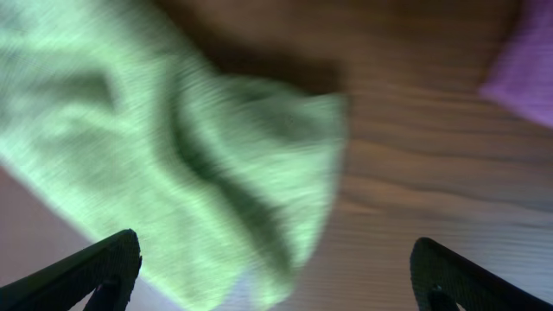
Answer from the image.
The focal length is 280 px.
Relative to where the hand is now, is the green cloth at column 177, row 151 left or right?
left
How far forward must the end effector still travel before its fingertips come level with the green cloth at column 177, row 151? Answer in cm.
9.8 cm
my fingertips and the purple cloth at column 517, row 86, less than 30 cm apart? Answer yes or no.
yes
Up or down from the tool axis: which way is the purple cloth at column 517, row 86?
up
